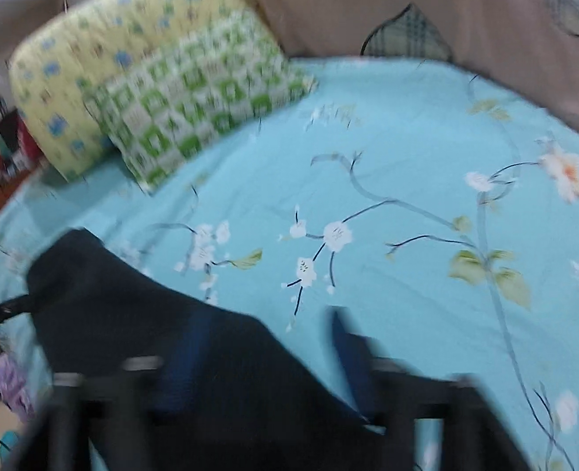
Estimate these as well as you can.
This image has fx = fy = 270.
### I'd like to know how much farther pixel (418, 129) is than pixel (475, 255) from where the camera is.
119 millimeters

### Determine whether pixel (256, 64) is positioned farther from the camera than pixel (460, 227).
yes

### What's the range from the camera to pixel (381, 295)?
189 millimeters

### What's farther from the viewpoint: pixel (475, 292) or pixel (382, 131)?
pixel (382, 131)

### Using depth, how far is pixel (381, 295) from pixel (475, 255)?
91 millimeters

